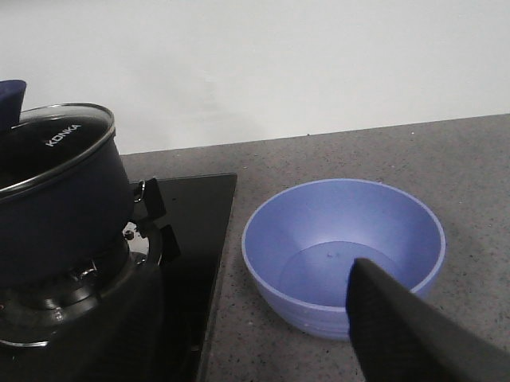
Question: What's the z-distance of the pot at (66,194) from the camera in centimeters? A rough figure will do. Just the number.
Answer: 29

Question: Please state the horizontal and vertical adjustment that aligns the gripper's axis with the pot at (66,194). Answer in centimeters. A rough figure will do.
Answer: left 14, then down 4

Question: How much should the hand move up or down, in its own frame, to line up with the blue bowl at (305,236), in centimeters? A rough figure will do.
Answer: down 11

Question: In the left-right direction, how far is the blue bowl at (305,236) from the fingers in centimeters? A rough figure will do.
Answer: right 5

